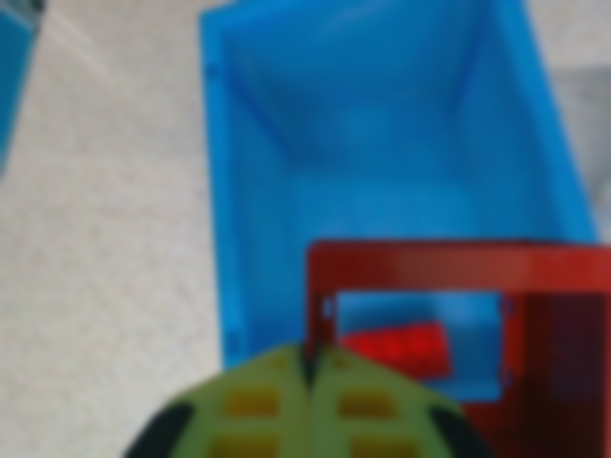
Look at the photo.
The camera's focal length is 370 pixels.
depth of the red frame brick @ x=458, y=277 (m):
0.075
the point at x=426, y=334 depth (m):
0.222
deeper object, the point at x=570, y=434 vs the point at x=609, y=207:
point at x=609, y=207
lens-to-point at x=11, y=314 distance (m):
0.326
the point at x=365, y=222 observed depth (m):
0.264
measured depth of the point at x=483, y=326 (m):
0.233
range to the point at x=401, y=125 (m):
0.271
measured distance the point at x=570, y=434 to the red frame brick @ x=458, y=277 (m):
0.054
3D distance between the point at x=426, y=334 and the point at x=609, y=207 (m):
0.142
